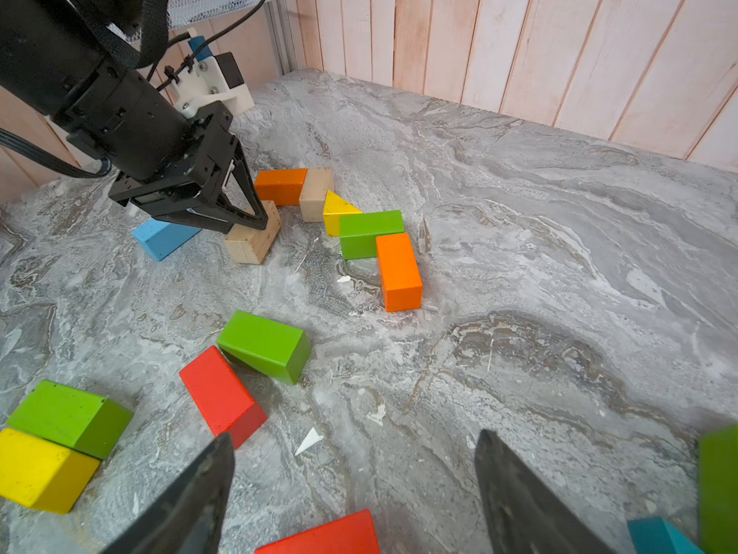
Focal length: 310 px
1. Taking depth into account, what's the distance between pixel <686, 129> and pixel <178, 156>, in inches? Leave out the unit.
20.7
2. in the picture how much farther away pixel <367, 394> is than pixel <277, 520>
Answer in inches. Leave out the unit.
1.7
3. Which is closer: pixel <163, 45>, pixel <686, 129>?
pixel <163, 45>
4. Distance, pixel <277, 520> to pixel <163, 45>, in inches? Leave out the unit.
10.7
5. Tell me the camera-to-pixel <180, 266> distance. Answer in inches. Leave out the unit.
12.4
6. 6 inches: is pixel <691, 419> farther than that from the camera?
Yes
